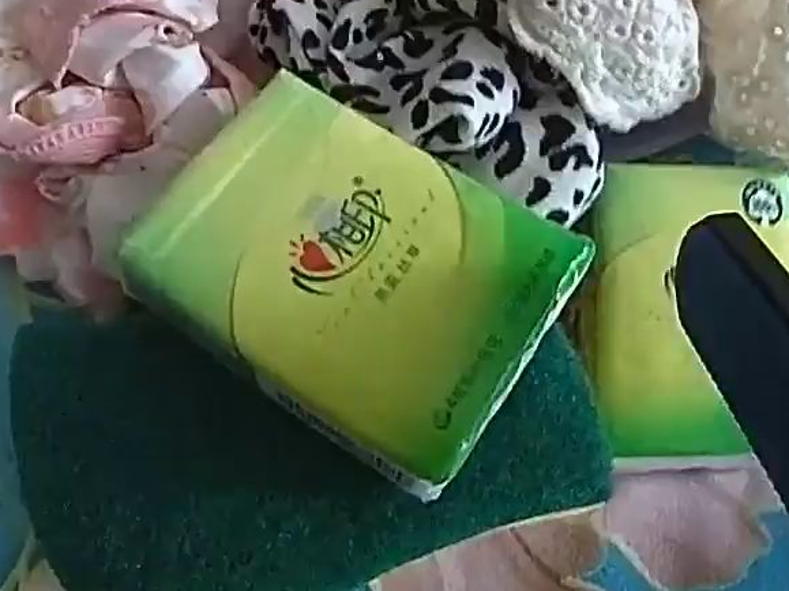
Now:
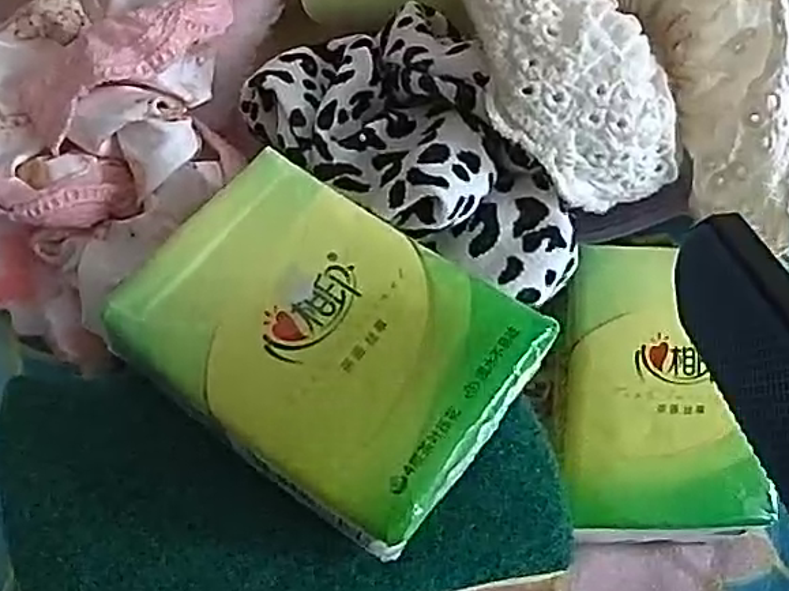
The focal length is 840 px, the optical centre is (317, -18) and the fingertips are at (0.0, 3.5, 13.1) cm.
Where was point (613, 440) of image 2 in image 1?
[646, 367]
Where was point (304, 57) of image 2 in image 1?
out of view
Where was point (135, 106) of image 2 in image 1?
[140, 33]
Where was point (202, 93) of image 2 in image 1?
[208, 17]
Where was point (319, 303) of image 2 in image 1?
[348, 231]
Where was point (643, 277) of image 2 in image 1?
[667, 196]
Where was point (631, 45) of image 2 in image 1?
out of view
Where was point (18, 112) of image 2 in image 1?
[16, 45]
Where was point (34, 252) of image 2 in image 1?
[39, 193]
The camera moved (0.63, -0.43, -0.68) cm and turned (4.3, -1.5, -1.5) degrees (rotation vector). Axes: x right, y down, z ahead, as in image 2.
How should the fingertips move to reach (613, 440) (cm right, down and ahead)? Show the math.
Same point in image 1: (646, 367)
Lens distortion: too large to triangulate
Depth ≈ 13.7 cm
Right of the camera ≈ 5.7 cm
Down from the camera ≈ 8.8 cm
Offset = (right, down, depth) − fingertips = (5.7, 8.8, 13.7) − (0.0, 3.5, 13.1) = (5.7, 5.3, 0.6) cm
Is that point where the fingertips would close? no
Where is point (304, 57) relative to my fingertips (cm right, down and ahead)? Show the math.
Same point in image 1: out of view, so can't triangulate
Depth ≈ 17.9 cm
Right of the camera = (x − centre x) × depth / focal length = (304 − 317) × 17.9 / 840 = -0.3 cm
Down from the camera = (y − centre y) × depth / focal length = (57 − (-18)) × 17.9 / 840 = 1.6 cm
Offset = (right, down, depth) − fingertips = (-0.3, 1.6, 17.9) − (0.0, 3.5, 13.1) = (-0.3, -1.9, 4.8) cm
Is that point where the fingertips would close? no
